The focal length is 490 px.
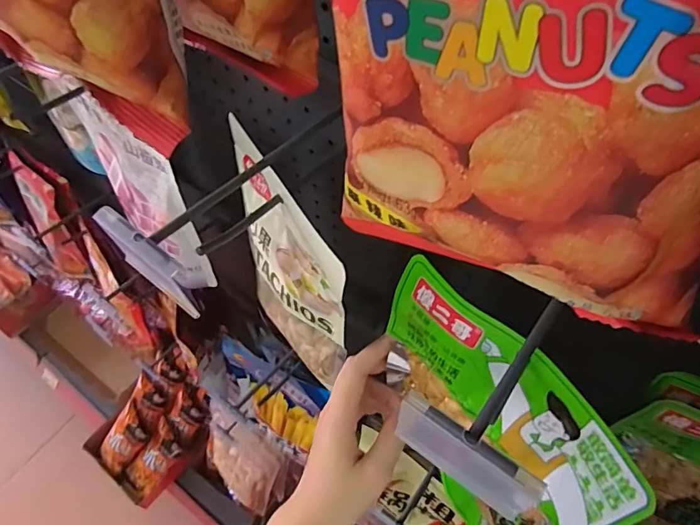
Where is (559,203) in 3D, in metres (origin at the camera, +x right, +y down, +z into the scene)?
(0.043, -0.012, 0.101)

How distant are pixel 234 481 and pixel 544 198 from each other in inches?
36.36

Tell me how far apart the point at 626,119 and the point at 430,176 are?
0.04 meters

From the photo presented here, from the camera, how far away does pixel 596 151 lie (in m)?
0.09

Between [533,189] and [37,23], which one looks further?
[37,23]

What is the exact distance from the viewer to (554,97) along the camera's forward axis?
8.7 centimetres

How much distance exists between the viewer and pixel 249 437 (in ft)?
2.81

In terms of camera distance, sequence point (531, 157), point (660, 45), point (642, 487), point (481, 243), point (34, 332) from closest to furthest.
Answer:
point (660, 45)
point (531, 157)
point (481, 243)
point (642, 487)
point (34, 332)

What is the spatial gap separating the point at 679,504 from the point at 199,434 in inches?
40.10

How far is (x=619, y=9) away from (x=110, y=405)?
135.0 centimetres

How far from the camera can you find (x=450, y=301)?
27.6 cm

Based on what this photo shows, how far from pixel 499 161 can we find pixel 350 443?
0.28 metres

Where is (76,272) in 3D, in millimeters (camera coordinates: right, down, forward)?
(-476, 18, 855)

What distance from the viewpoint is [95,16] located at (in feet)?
0.47

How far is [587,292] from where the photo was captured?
11.6 centimetres

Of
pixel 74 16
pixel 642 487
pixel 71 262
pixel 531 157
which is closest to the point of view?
pixel 531 157

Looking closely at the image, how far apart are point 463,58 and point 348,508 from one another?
309 mm

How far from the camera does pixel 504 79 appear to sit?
0.09 m

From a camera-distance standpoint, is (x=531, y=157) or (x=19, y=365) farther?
(x=19, y=365)

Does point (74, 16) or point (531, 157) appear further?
point (74, 16)

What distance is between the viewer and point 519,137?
0.10m

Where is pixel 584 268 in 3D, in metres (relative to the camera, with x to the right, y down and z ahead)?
(0.053, 0.001, 0.111)

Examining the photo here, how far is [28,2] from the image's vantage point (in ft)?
0.46
